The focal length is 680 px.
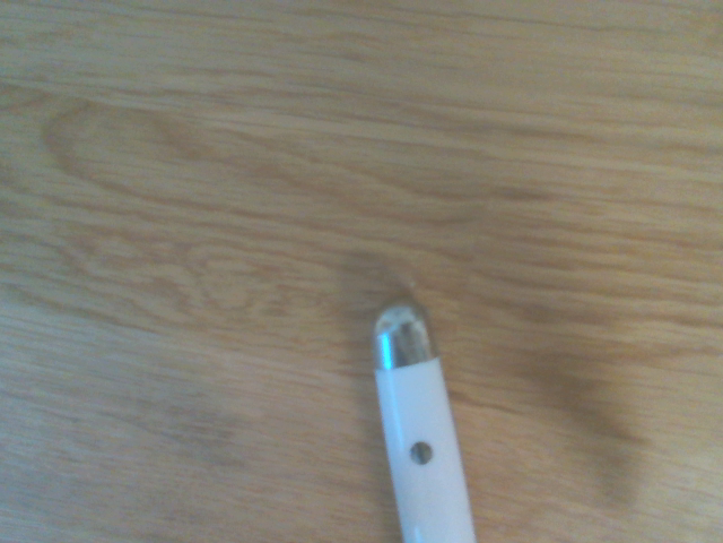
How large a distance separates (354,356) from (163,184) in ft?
0.198

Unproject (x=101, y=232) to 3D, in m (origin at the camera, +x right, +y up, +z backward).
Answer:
(-0.062, 0.008, -0.163)

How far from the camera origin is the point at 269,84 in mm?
159

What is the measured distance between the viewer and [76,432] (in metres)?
0.167

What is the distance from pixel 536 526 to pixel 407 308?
60 mm

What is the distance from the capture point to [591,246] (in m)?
0.157

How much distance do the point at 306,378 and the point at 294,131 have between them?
58 millimetres

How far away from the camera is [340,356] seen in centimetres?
16.2

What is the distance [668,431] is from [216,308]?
108 mm

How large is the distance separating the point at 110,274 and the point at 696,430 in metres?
0.141

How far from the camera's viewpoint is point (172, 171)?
0.162 meters

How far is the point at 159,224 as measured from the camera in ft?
0.533

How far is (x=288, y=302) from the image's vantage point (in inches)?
6.37

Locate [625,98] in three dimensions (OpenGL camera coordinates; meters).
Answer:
(0.059, 0.037, -0.155)

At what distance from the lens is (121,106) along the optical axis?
161 mm

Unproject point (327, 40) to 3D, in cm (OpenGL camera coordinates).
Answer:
(-0.8, 5.2, -15.8)

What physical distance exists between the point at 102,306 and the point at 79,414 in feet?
0.088

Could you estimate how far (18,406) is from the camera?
0.167 metres
